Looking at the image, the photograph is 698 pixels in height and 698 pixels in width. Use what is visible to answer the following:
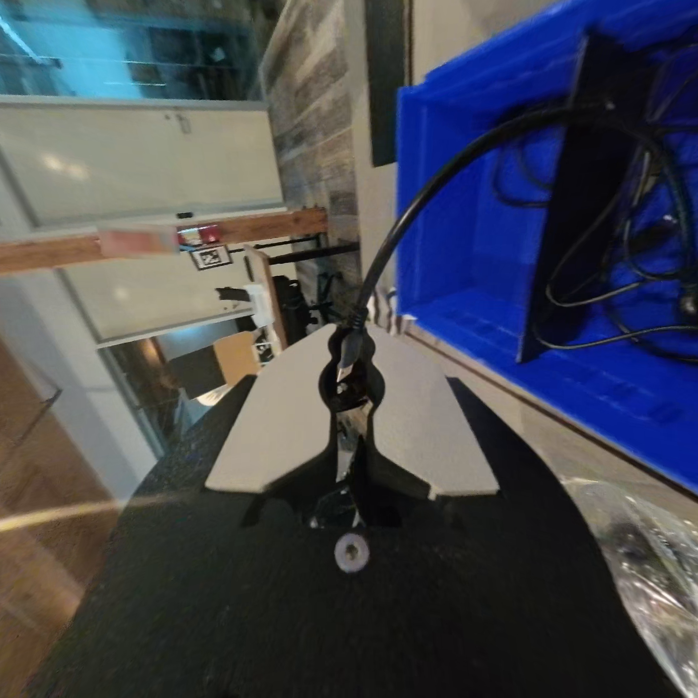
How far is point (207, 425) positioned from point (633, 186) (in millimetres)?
300

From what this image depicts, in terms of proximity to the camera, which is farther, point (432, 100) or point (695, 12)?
point (432, 100)

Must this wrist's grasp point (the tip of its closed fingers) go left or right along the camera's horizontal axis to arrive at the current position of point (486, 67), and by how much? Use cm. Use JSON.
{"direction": "right", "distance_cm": 9.4}

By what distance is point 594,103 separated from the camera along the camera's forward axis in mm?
165

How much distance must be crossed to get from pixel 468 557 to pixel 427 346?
459 millimetres

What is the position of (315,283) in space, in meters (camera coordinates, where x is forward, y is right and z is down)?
(3.295, -0.378, -0.734)

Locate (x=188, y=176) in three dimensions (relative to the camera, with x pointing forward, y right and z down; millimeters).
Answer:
(3074, -1689, -1811)

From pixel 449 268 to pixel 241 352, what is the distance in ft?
5.425

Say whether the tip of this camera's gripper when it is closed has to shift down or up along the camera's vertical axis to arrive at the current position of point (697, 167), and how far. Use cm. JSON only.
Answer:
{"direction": "up", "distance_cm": 10.4}

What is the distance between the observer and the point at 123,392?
11.799 ft

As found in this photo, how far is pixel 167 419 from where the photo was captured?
3.974 meters

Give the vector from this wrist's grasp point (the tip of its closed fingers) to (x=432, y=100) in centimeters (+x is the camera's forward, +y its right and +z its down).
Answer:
(11.8, 7.4, -21.3)

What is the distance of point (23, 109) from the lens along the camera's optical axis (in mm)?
2449

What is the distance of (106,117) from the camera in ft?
8.775

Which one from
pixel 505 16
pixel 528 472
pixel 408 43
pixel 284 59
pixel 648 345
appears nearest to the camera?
pixel 528 472

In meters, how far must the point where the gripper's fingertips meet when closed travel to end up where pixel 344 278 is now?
2.433

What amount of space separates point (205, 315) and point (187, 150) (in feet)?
5.746

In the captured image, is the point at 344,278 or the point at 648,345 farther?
the point at 344,278

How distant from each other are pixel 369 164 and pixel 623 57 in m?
0.393

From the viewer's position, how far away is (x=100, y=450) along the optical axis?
12.024 feet

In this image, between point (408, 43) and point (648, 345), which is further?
point (408, 43)

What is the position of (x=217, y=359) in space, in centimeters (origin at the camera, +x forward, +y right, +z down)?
(173.7, -78.2, 6.1)

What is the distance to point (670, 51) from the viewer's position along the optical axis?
16.4cm

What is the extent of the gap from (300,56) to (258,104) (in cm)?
115.0

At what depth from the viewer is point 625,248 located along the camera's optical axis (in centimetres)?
20.8

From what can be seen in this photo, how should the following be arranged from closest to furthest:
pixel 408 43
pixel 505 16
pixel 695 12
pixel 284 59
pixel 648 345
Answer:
pixel 695 12 → pixel 648 345 → pixel 505 16 → pixel 408 43 → pixel 284 59

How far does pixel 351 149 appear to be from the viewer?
185.1 centimetres
